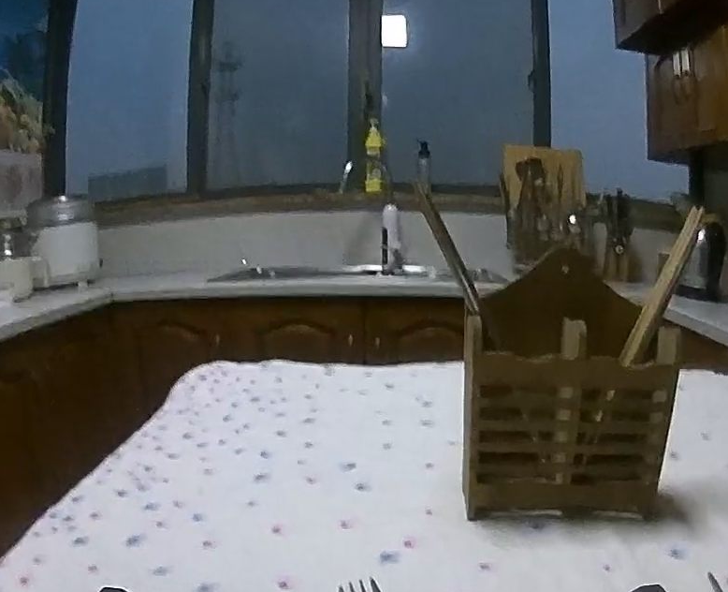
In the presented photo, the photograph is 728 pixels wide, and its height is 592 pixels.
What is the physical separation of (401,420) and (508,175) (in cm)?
141.6

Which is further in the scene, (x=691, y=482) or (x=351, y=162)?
(x=351, y=162)

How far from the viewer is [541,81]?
2081mm

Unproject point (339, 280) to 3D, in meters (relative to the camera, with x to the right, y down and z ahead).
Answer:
(-0.065, -0.042, 1.539)

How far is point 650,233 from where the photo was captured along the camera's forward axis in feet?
6.346

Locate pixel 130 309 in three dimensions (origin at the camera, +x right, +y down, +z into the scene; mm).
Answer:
(-638, 16, 1503)

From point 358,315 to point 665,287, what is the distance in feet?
3.628

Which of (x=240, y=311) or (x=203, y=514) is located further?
(x=240, y=311)

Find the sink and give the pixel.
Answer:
(355, 270)

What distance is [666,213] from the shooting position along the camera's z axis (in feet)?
6.519

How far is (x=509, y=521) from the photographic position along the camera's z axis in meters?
0.366

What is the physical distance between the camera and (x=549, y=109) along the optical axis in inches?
82.21

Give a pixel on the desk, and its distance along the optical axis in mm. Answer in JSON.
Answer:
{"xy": [280, 479], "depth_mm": 437}

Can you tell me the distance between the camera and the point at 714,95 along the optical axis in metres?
1.428

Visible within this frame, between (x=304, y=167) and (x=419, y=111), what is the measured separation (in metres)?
0.480

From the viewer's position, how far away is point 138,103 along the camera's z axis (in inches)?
85.79

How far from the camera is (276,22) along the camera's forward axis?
83.67 inches

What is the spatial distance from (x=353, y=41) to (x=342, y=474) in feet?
6.634
